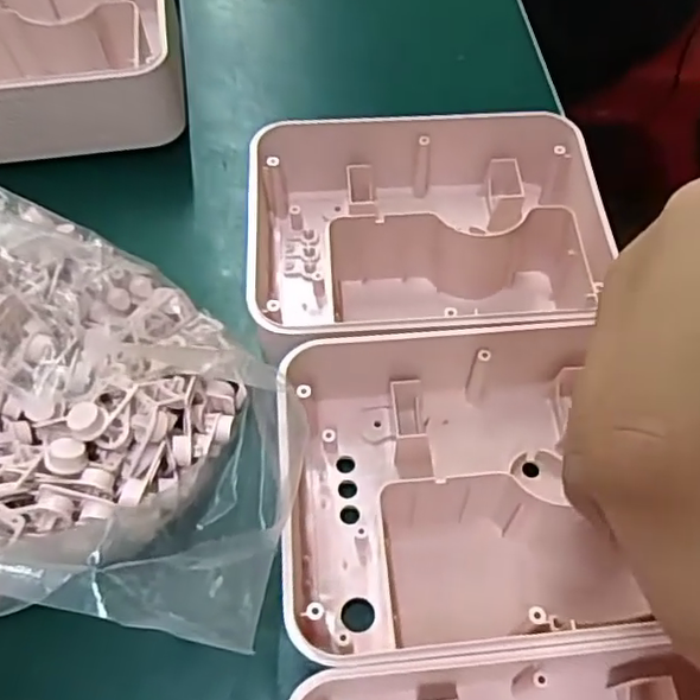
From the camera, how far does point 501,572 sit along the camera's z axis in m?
0.23

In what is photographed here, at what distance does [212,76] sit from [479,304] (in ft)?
0.59

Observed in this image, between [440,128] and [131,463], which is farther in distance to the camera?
[440,128]

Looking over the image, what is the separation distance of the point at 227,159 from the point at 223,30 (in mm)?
93

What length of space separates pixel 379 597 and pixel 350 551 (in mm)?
17

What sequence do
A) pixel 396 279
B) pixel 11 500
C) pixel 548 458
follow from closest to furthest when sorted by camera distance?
1. pixel 11 500
2. pixel 548 458
3. pixel 396 279

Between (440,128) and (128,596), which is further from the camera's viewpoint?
(440,128)

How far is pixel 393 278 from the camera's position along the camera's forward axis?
0.28 meters

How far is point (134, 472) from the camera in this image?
225 mm

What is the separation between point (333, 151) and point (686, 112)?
0.68 metres

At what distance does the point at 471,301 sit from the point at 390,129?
75 millimetres

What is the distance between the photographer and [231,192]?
0.32 m

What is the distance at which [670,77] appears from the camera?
2.577 feet

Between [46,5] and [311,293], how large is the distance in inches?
7.98

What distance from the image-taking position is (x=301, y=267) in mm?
287

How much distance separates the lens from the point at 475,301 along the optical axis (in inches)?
11.03

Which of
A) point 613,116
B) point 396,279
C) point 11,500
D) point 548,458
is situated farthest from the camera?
point 613,116

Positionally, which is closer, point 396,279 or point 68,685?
point 68,685

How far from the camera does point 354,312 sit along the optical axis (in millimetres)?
277

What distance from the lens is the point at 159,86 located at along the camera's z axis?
29.9 cm

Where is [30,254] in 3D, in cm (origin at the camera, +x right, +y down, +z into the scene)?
(-11.1, -3.3, 25.7)

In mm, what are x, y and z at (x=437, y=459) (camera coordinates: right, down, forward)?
(31, 38, 245)

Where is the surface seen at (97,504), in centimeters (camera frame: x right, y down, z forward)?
(-7.3, 4.6, 21.1)
